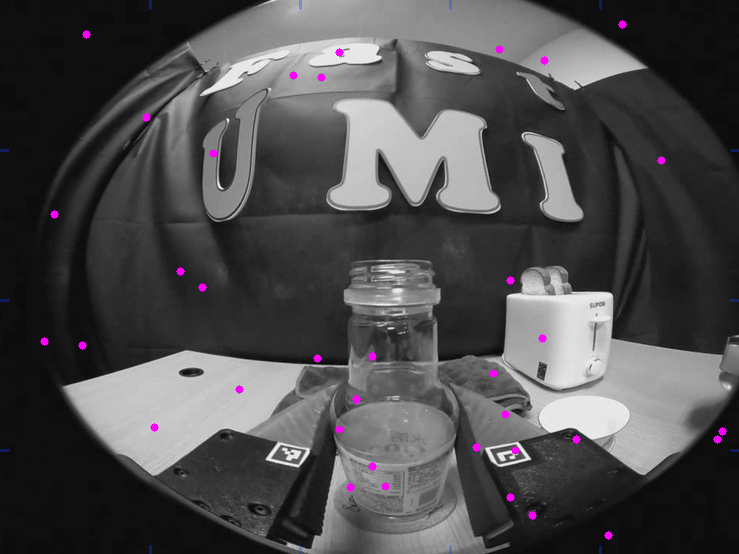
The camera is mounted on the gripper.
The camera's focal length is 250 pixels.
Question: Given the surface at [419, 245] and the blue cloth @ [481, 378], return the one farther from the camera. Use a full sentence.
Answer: As for the surface at [419, 245] and the blue cloth @ [481, 378], the farther away is the surface at [419, 245].

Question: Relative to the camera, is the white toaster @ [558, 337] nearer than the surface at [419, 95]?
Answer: yep

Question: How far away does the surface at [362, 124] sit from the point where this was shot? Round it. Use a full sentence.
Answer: Along the camera's viewing axis, the surface at [362, 124] is 40 centimetres out.

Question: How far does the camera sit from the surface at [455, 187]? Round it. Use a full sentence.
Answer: The surface at [455, 187] has a depth from the camera of 41 centimetres.

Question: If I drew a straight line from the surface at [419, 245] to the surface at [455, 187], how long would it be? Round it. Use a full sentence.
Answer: A straight line from the surface at [419, 245] to the surface at [455, 187] would be 15 centimetres long.

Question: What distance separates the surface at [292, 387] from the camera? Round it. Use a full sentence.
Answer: The distance from the camera to the surface at [292, 387] is 34 centimetres.

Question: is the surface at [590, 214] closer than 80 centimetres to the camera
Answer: yep

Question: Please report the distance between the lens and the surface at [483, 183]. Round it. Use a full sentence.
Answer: The distance between the lens and the surface at [483, 183] is 41 centimetres.

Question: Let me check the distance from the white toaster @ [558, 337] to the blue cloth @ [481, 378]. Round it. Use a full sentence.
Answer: The vector from the white toaster @ [558, 337] to the blue cloth @ [481, 378] has a length of 12 centimetres.

